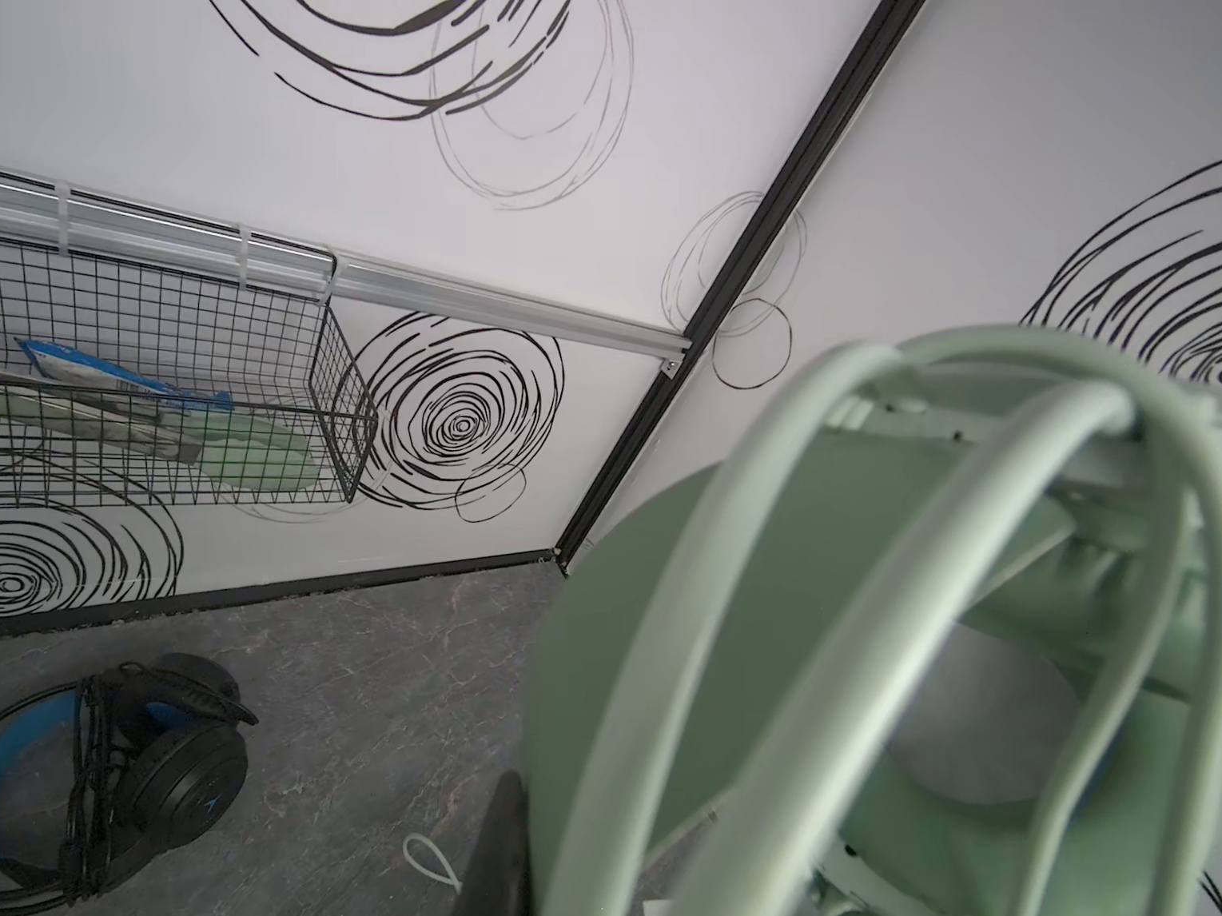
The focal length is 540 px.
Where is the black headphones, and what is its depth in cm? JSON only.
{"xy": [156, 784], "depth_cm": 43.0}
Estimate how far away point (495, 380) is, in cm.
69.4
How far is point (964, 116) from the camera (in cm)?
55.8
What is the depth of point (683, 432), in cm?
83.5
